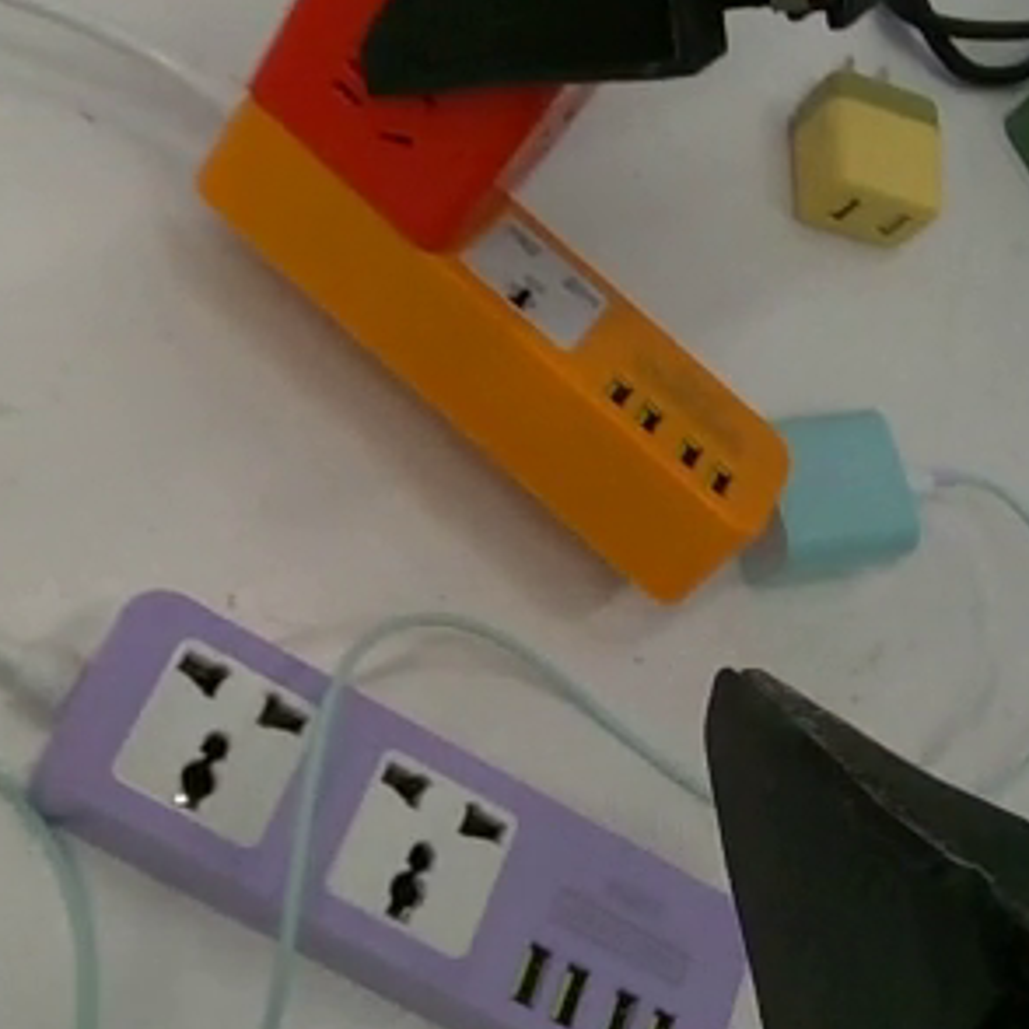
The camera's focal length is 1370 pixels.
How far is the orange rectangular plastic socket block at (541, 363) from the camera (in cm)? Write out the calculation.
Physical span: about 15.1 cm
Edges: (248, 105), (747, 545)
Span in the image = sqrt((747 - 248)^2 + (545 - 105)^2) = 665 px
Depth = focal length * physical span / span in the image = 1370 * 15.1 / 665 = 31.1 cm
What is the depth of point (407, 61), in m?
0.279
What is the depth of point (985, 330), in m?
0.444
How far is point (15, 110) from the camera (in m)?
0.356
